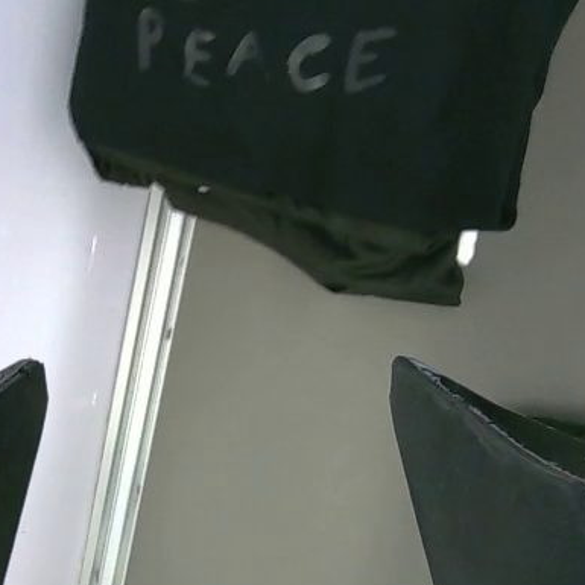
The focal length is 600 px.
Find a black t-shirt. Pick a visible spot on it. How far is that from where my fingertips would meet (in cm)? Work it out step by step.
Where the fingertips would meet: pixel (215, 369), depth ≈ 14.9 cm
Black t-shirt: pixel (319, 75), depth ≈ 26.8 cm
Ahead = object depth - fingertip depth = 26.8 - 14.9 = 11.9 cm
Right of the fingertips ≈ 4.8 cm
Down from the fingertips ≈ -11.8 cm
Distance = sqrt(ahead^2 + right^2 + down^2) = sqrt(11.9^2 + 4.8^2 + (-11.8)^2) = 17.4 cm
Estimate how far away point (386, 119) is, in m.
0.259
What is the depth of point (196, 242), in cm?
37.7
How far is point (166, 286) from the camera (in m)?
0.411
